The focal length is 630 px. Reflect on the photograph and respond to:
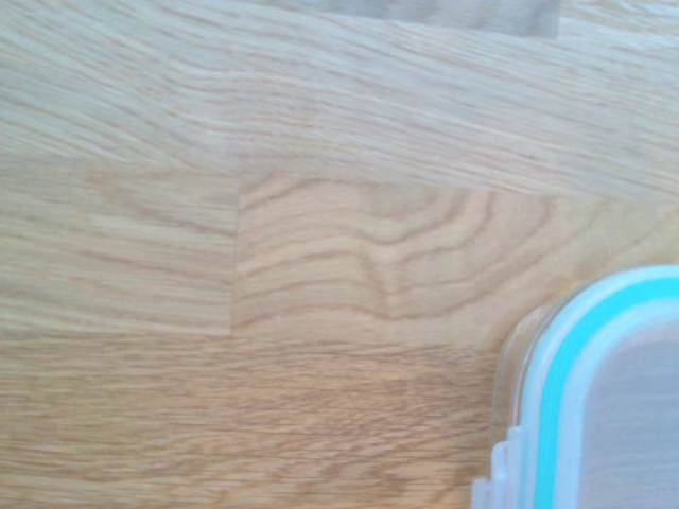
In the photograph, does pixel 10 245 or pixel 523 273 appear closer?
pixel 10 245

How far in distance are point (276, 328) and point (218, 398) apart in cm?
2.7

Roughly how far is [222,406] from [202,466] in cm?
1.9

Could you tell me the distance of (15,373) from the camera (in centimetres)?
18.6

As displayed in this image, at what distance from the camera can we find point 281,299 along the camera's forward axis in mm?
198

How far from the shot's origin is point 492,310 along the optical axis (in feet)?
0.69

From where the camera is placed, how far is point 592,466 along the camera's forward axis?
212mm

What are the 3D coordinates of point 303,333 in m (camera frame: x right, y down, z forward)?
(-0.014, 0.024, 0.199)

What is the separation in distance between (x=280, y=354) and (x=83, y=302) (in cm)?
6.0

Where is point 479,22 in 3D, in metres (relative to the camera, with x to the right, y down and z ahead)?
(0.042, -0.076, 0.207)

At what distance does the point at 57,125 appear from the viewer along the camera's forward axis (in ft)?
0.62

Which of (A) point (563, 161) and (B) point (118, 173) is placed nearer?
(B) point (118, 173)

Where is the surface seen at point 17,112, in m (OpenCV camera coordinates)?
(-0.096, -0.042, 0.186)

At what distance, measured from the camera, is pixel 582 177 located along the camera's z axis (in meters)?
0.21

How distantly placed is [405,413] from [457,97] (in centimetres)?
10.3

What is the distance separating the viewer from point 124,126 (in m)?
0.19

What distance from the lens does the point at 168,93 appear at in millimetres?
193

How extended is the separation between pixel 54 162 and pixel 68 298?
0.131 feet

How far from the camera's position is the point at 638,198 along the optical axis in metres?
0.22

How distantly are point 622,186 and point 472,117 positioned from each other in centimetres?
5.7

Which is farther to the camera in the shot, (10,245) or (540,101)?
(540,101)
